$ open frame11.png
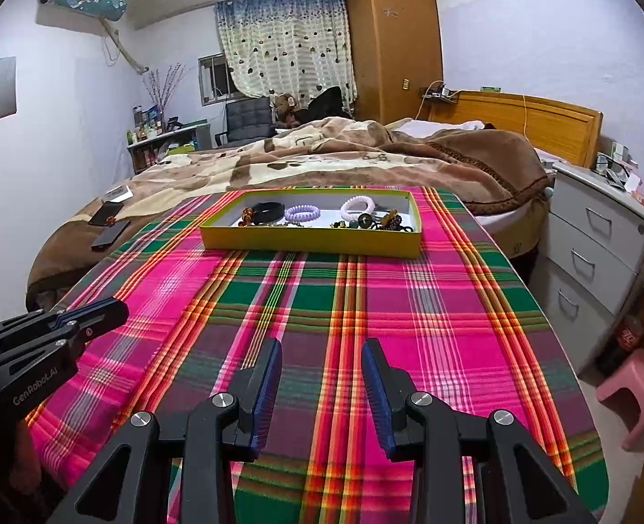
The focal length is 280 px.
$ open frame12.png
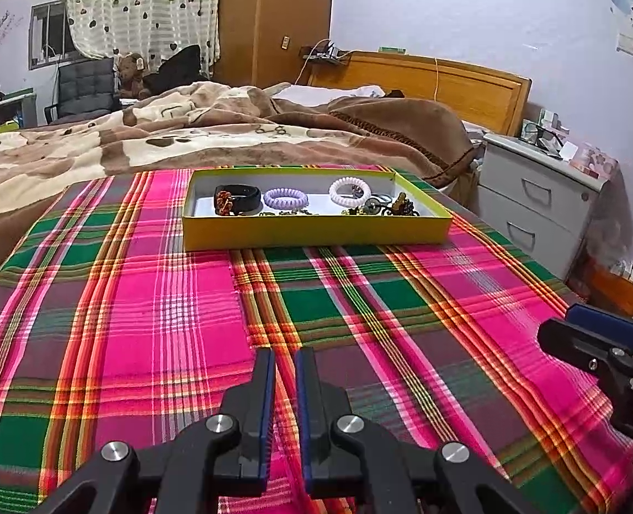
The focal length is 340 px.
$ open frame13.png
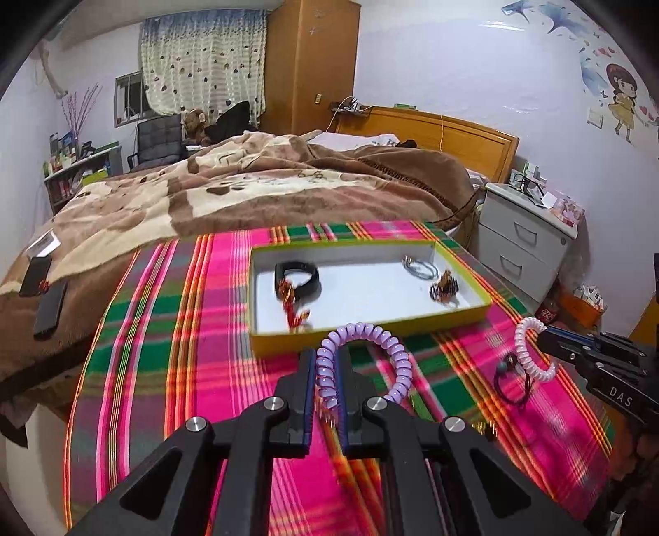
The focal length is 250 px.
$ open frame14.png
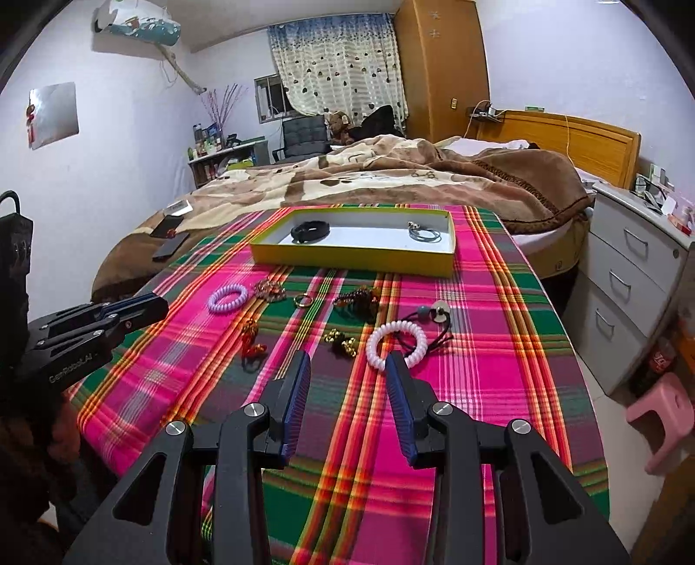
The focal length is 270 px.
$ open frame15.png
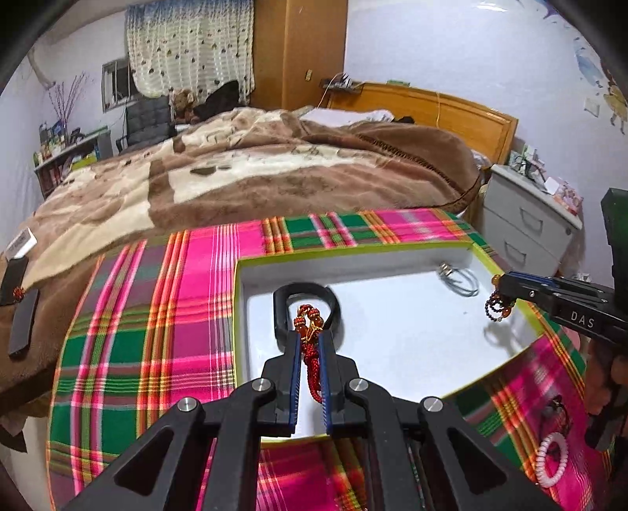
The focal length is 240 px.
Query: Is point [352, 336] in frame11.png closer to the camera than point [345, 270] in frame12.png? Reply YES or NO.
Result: YES
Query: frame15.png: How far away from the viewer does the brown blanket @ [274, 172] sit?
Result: 0.61 m
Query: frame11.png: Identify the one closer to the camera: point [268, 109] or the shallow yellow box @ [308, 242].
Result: the shallow yellow box @ [308, 242]
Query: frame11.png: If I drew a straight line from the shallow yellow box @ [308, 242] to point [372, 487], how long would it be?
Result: 0.26 m
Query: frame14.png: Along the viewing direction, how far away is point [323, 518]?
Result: 0.11 m
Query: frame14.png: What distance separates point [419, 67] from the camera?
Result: 1.54 m
